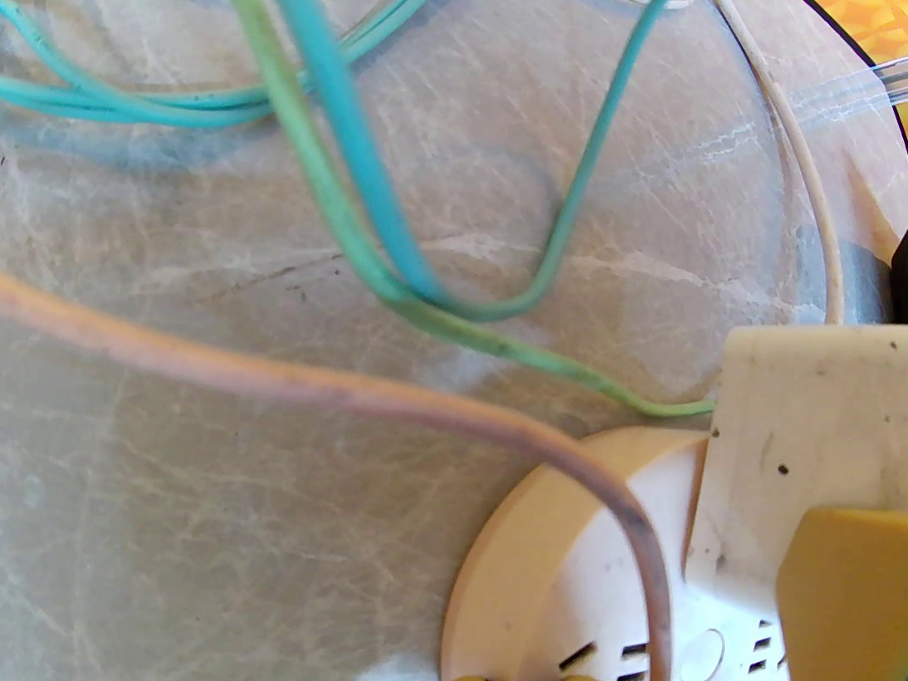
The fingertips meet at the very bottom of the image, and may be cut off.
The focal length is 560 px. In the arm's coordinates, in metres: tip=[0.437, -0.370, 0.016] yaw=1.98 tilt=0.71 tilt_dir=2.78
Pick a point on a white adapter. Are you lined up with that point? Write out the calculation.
White adapter: at (546, 603)
Going straight down, the gripper lands at: (466, 662)
Gap right in the image ≈ 0.007 m
Gap up in the image ≈ 0.016 m
Image right, in the arm's axes = (cos(yaw), sin(yaw)) = (cos(1.98), sin(1.98)) = (-0.398, 0.917)
Image up, in the arm's axes = (-sin(yaw), cos(yaw)) = (-0.917, -0.398)
Move = gap right × image right + gap up × image up = 0.007 × (-0.398, 0.917) + 0.016 × (-0.917, -0.398) = (-0.017, 0.000) m
Goal = tip + move = (0.437, -0.370) + (-0.017, 0.000) = (0.420, -0.370) m
Distance to move = √((-0.017)² + 0.000²) = 0.017 m
Lined up (within 0.02 m)? 0.017 < 0.02, so yes
